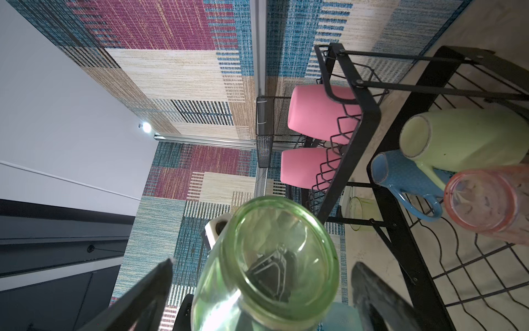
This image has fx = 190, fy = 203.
Would shifting the gripper to the left, as the camera sees it, shrink its sideways misalignment with the pale-green mug at (x=456, y=140)?
no
Which edge of the photo, left or right, is the pale-green mug at (x=456, y=140) nearer to?
right
Seen through the back of a slide of this image, which side holds the blue mug at (x=395, y=173), left or right?
left
